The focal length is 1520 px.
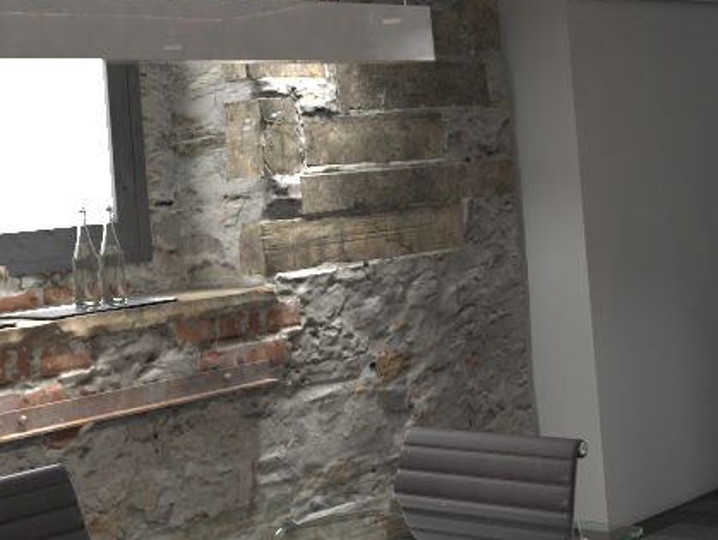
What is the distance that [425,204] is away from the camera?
542 centimetres

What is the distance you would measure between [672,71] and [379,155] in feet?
5.09

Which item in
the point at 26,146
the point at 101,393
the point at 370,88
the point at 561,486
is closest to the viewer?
the point at 561,486

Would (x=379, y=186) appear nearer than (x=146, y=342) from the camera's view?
No

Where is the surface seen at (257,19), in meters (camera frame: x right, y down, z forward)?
(-0.18, -0.45, 2.74)

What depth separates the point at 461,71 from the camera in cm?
558

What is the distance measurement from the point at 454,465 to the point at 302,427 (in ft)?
5.58

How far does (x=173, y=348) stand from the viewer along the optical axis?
4552 mm

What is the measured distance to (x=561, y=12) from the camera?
560 centimetres

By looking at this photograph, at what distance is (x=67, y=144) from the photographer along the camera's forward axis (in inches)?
188

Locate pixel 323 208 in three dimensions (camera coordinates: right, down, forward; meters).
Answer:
(-0.12, -0.20, 5.02)

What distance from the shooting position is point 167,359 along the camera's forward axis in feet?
14.9

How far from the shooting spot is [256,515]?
326cm

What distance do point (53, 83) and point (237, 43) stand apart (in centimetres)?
216

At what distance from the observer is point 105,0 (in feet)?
8.17

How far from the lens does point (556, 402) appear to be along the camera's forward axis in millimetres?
5814

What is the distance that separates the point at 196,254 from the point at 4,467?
1159 millimetres

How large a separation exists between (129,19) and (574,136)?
131 inches

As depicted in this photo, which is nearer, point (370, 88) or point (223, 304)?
point (223, 304)

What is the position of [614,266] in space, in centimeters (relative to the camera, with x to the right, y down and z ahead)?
(97, -1, 578)

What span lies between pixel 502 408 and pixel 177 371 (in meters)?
1.60

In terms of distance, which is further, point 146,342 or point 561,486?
point 146,342

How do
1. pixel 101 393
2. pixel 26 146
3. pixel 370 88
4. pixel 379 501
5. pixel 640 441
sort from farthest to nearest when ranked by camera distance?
pixel 640 441 > pixel 370 88 > pixel 26 146 > pixel 101 393 > pixel 379 501
